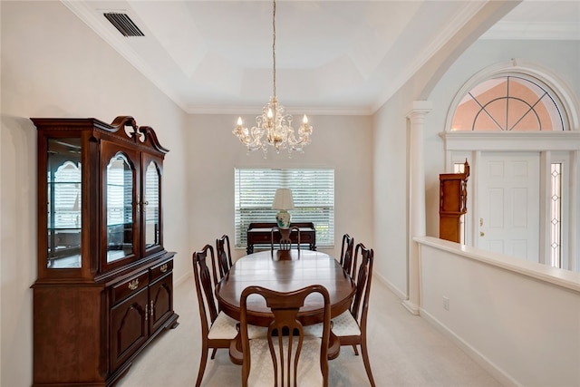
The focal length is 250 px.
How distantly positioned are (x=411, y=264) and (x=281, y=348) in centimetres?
252

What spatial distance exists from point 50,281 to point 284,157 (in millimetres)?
3636

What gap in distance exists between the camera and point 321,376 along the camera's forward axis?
139 cm

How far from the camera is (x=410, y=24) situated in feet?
8.13

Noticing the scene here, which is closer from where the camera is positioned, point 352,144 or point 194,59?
point 194,59

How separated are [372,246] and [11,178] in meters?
4.71

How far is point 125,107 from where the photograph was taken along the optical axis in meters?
2.83

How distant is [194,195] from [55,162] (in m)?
2.88

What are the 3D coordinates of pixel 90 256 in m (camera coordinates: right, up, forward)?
(-1.41, -0.44, 1.77)

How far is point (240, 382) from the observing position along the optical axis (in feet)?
6.35

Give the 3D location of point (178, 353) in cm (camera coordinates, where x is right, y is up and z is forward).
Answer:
(-103, -148, 233)

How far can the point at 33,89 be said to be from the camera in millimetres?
1779

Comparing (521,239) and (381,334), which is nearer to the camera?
(381,334)

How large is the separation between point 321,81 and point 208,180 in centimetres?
266

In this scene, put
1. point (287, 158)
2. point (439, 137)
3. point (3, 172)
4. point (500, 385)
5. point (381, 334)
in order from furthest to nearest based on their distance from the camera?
point (287, 158)
point (439, 137)
point (381, 334)
point (500, 385)
point (3, 172)

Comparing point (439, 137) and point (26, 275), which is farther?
point (439, 137)

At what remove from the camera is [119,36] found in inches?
101

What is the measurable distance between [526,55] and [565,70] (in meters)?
0.58

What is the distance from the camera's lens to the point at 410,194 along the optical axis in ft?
10.6

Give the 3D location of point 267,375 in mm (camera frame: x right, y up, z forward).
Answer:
(-123, -1012, 1393)

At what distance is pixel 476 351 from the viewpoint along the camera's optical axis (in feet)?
7.13

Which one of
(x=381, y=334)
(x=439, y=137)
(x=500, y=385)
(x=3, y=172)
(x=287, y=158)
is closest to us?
(x=3, y=172)

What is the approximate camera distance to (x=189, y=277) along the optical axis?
4.47 metres
